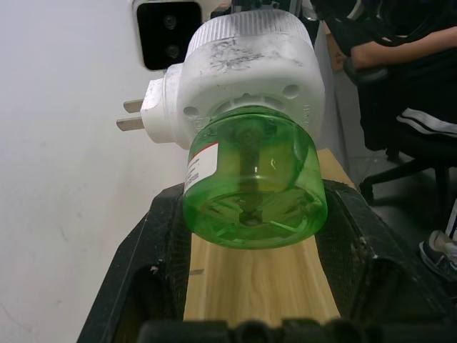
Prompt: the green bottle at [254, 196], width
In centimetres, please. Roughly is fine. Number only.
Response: 4

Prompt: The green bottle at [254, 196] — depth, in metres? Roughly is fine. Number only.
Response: 0.07

